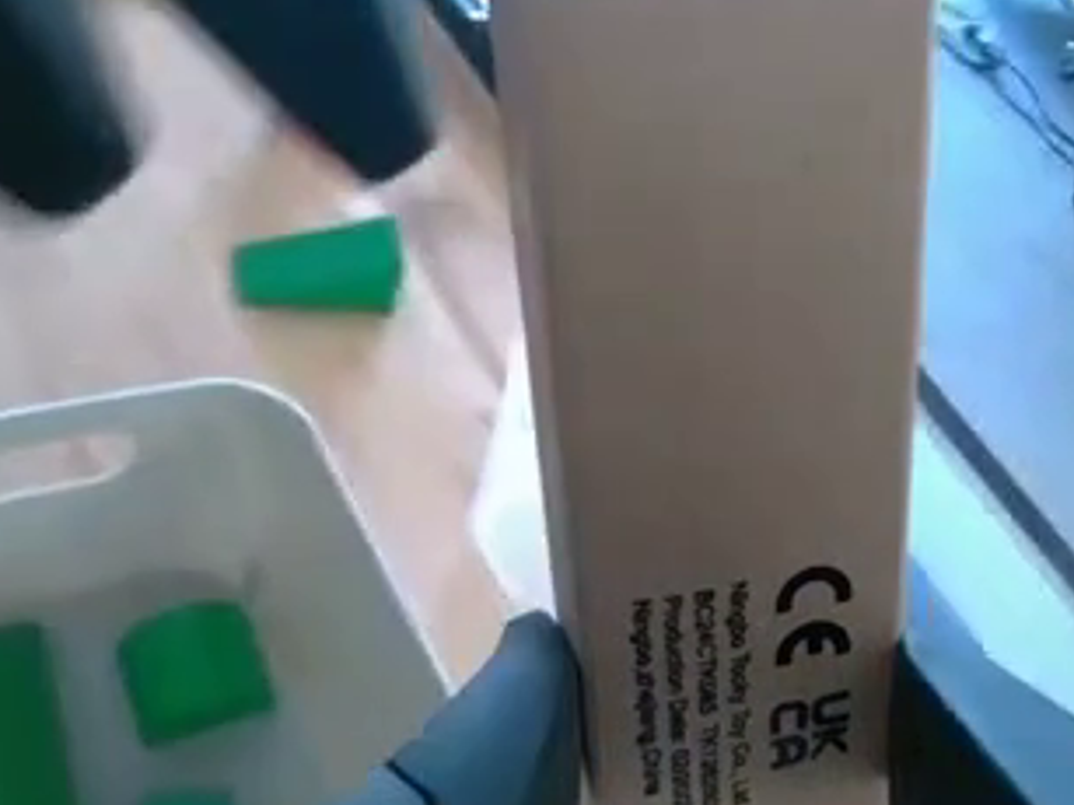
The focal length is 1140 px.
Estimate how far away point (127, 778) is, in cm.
31.0
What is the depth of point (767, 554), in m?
0.093
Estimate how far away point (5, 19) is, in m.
0.086
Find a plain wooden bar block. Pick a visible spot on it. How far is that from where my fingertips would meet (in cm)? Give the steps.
Where the fingertips would meet: at (726, 670), depth ≈ 10.9 cm
Plain wooden bar block: at (718, 299), depth ≈ 8.3 cm
Forward = object depth − fingertip depth = 8.3 − 10.9 = -2.6 cm
Right of the fingertips ≈ -0.3 cm
Down from the fingertips ≈ -3.1 cm
Distance = √(forward² + right² + down²) = √((-2.6)² + (-0.3)² + (-3.1)²) = 4.1 cm
